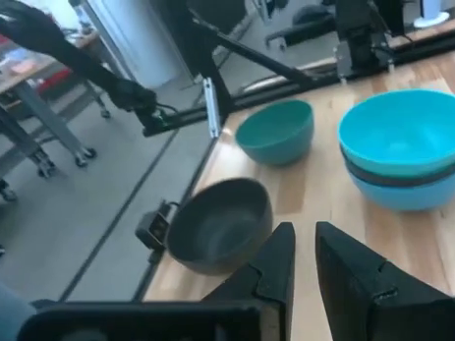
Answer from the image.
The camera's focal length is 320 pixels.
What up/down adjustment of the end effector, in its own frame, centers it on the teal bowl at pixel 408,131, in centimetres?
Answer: It's 3.9 centimetres down in the gripper's frame.
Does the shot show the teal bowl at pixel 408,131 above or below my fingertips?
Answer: In the shot, the teal bowl at pixel 408,131 is above the fingertips.
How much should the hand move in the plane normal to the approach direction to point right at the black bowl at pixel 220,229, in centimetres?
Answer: It's 9.0 centimetres left and 18.2 centimetres down.
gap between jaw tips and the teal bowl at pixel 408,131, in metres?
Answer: 0.390 metres, roughly.
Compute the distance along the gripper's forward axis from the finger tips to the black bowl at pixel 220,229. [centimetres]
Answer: The black bowl at pixel 220,229: 32.1 centimetres.
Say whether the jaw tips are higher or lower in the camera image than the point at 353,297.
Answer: In the camera image, the jaw tips appear higher than the point at 353,297.
